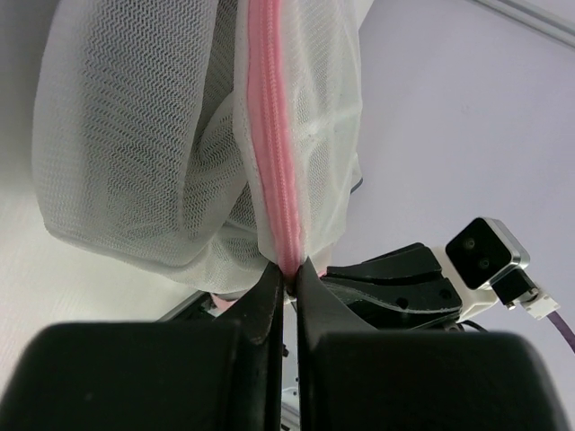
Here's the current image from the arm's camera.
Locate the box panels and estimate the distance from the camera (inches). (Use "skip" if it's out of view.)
skip
